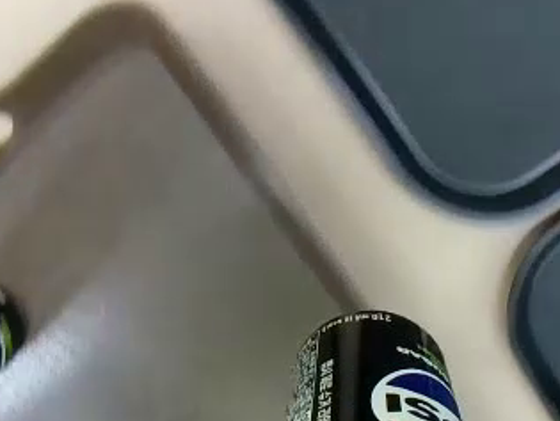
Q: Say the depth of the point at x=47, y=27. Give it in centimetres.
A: 32.6 centimetres.
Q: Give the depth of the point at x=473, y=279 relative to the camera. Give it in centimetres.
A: 33.1 centimetres.
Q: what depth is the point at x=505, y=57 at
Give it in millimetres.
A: 303 millimetres.
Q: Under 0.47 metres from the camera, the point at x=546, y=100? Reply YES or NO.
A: YES.
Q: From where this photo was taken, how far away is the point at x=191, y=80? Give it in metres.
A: 0.322 metres.
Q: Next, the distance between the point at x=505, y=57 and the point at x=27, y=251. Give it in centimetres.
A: 27.8 centimetres.
